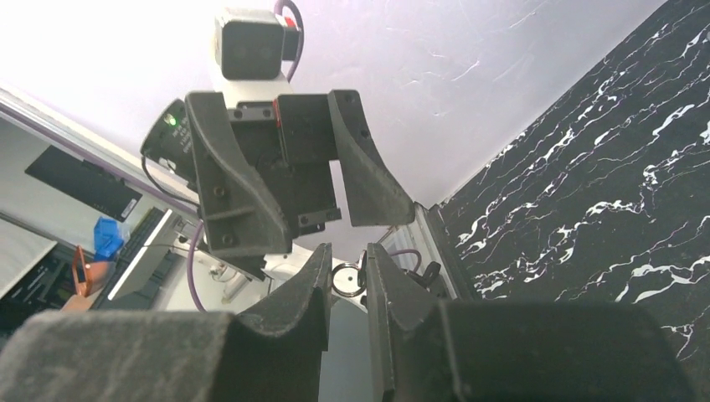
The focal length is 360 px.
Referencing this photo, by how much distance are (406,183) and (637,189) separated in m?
0.430

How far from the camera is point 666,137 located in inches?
18.00

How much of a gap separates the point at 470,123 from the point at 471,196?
0.155 m

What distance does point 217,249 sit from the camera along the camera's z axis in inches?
8.28

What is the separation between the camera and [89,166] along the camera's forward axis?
0.680 metres

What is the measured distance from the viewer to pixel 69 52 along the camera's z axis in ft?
2.006

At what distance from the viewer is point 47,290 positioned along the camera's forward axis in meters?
2.319

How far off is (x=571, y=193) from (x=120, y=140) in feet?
2.628

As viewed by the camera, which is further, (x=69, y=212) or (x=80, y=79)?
(x=69, y=212)

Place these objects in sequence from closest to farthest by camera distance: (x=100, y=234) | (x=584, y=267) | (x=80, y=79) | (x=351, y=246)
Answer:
(x=584, y=267)
(x=80, y=79)
(x=351, y=246)
(x=100, y=234)

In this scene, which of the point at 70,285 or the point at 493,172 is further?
the point at 70,285

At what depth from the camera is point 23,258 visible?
7.605 feet

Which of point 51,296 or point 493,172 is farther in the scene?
point 51,296

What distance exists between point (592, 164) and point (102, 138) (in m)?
0.853

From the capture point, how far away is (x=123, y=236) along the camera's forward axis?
254.3 centimetres

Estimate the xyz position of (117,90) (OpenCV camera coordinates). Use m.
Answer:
(-0.431, -0.206, 0.651)

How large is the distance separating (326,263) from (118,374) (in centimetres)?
8.9

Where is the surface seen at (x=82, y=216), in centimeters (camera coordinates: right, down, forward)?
(-205.5, 8.9, 270.1)

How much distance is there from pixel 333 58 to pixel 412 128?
0.207 m

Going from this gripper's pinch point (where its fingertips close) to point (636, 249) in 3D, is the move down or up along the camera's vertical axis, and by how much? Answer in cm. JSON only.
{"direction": "down", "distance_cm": 3.4}

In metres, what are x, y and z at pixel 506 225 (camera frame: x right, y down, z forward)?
(0.245, 0.034, 0.587)

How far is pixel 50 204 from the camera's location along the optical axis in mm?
2614

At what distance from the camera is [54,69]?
2.048ft

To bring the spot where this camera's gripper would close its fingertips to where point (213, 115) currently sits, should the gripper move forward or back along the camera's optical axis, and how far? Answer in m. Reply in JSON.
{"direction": "forward", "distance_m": 0.060}

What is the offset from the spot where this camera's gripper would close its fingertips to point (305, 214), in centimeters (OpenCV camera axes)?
(-2.8, -1.0, 10.9)

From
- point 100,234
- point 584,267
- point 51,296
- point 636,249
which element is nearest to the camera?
point 636,249

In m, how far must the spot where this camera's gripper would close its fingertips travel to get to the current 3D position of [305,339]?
0.090
